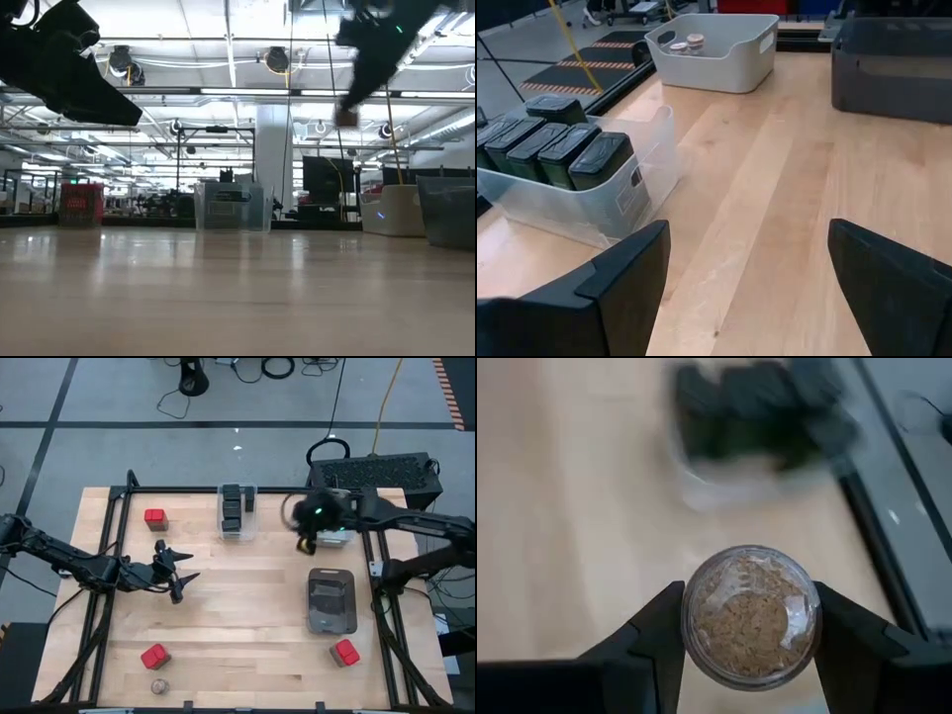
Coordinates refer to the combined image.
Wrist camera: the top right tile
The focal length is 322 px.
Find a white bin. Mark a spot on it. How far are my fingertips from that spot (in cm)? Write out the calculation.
Where the fingertips would meet: at (745, 237), depth ≈ 11.0 cm
White bin: at (714, 50), depth ≈ 59.3 cm
Forward = object depth - fingertip depth = 59.3 - 11.0 = 48.3 cm
Right of the fingertips ≈ -1.4 cm
Down from the fingertips ≈ -26.3 cm
Straight-line distance = √(forward² + right² + down²) = √(48.3² + (-1.4)² + (-26.3)²) = 55.0 cm
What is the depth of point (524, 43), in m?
4.07
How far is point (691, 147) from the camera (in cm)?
40.7
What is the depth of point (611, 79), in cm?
283.4
